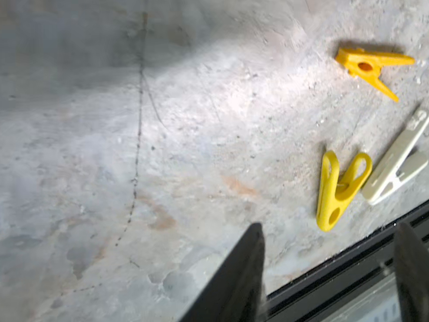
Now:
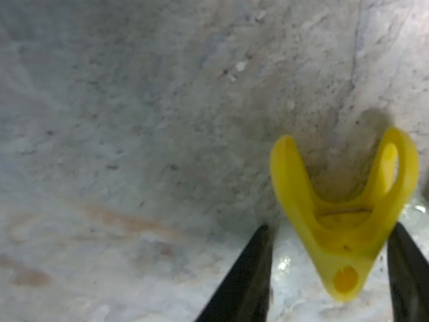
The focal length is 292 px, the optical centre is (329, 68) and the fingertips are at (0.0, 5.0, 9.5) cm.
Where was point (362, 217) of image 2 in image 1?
[344, 188]
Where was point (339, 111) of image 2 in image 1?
[345, 143]
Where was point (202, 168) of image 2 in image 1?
[288, 162]
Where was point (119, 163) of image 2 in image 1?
[256, 155]
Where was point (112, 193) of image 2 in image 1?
[243, 170]
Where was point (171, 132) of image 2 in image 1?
[285, 144]
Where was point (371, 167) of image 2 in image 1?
[347, 168]
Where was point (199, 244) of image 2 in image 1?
[265, 203]
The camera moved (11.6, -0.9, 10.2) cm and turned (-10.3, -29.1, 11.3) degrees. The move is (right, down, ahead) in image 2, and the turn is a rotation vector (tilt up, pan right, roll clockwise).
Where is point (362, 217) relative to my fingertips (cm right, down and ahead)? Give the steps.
Match in image 1: (344, 188)
Lens distortion: small
Without the rotation = (344, 188) rotated by (10.3, 29.1, -11.3) degrees = (528, 124)
Disparity in x = 528 - 362 = 166 px
Pixels from centre = 528 - 329 = 199 px
Depth = (focal length · move right - pixels from centre · move ahead) / disparity = (292 · 11.6 - 199 · 10.2) / 166 = (3387.2 - 2029.8) / 166 = 1357.4 / 166 = 8.2 cm
Right of the camera ≈ 0.9 cm
Down from the camera ≈ 3.9 cm
Offset = (right, down, depth) - fingertips = (0.9, 3.9, 8.2) - (0.0, 5.0, 9.5) = (0.9, -1.1, -1.3) cm
Between the fingers? maybe
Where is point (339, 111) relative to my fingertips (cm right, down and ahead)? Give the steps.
Match in image 1: (345, 143)
Lens distortion: small
Without the rotation = (345, 143) rotated by (10.3, 29.1, -11.3) degrees = (522, 75)
Disparity in x = 522 - 339 = 183 px
Pixels from centre = 522 - 329 = 193 px
Depth = (focal length · move right - pixels from centre · move ahead) / disparity = (292 · 11.6 - 193 · 10.2) / 183 = (3387.2 - 1968.6) / 183 = 1418.6 / 183 = 7.8 cm
Right of the camera = (x - centre x) · depth / focal length = (339 - 329) · 7.8 / 292 = 0.3 cm
Down from the camera = (y - centre y) · depth / focal length = (111 - 68) · 7.8 / 292 = 1.1 cm
Offset = (right, down, depth) - fingertips = (0.3, 1.1, 7.8) - (0.0, 5.0, 9.5) = (0.3, -3.9, -1.7) cm
Between the fingers? no
